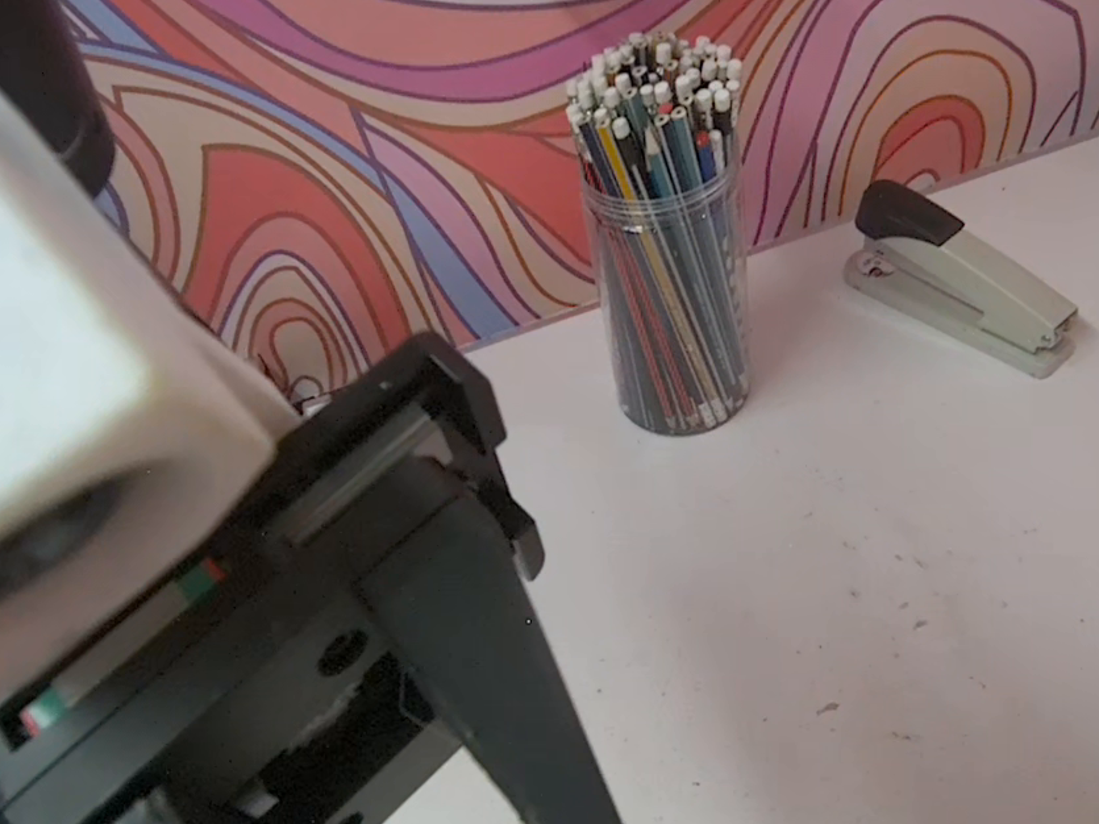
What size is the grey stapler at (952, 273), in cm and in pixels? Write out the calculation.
Physical size ≈ 14.4 cm
Edges: (856, 226), (1070, 331)
Size in pixels = √((1070 - 856)² + (331 - 226)²) = 238 px
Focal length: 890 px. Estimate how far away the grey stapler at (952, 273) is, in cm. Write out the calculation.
Distance from the camera = focal length · physical size / size in pixels = 890 · 14.4 / 238 = 53.8 cm
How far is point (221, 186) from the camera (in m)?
0.58
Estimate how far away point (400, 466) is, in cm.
13.3
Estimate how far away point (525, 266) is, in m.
0.68
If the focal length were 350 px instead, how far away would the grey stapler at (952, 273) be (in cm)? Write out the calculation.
Distance from the camera = focal length · physical size / size in pixels = 350 · 14.4 / 238 = 21.2 cm
